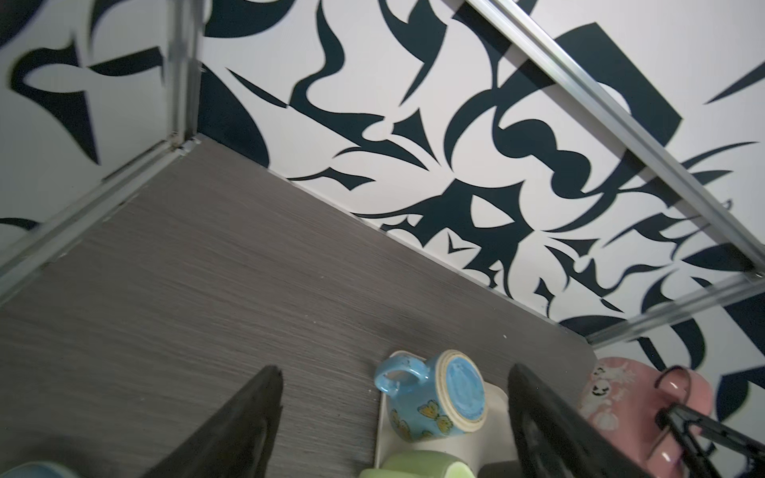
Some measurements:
### Is the blue mug at a distance of at most 40cm from the gripper's fingertips, in a straight line?
1) Yes
2) No
1

### Would the blue handle be close enough for the gripper if its fingertips can move just 20cm?
1) Yes
2) No
2

